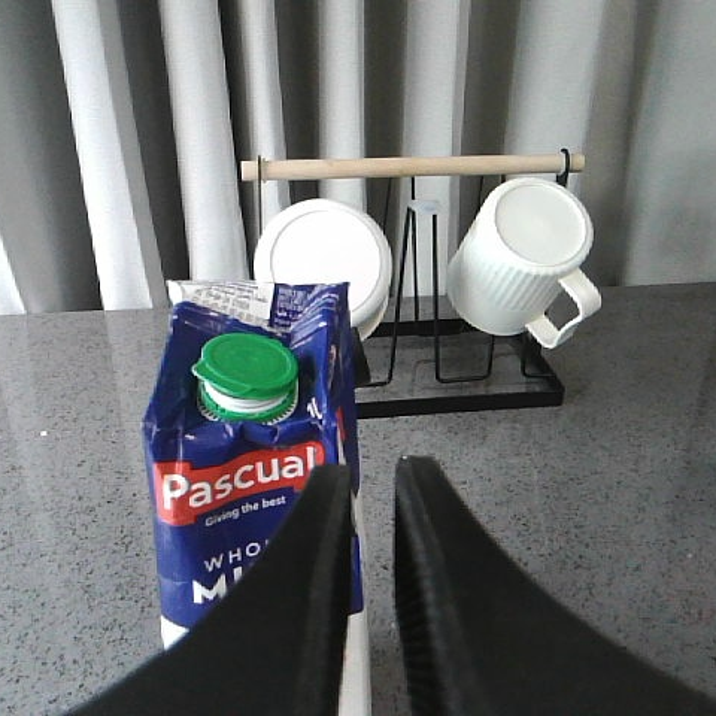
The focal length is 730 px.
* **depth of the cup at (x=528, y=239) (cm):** 48.2
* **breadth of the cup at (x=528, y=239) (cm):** 10.0
